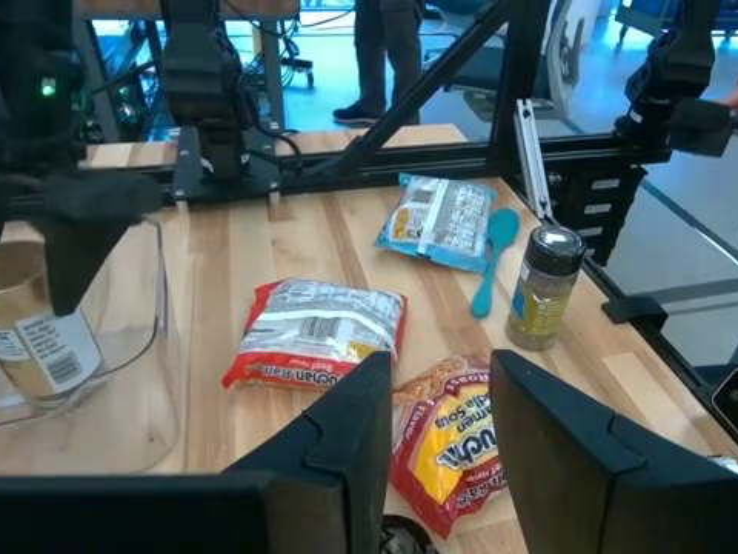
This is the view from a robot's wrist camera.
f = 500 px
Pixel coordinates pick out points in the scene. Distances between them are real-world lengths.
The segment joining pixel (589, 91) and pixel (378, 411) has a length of 359 cm.
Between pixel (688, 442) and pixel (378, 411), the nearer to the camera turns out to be pixel (378, 411).
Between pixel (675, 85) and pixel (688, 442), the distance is 51 cm.
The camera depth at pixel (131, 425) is 37 cm.
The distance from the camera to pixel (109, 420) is 38 cm.
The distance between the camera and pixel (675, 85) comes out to 64 cm.
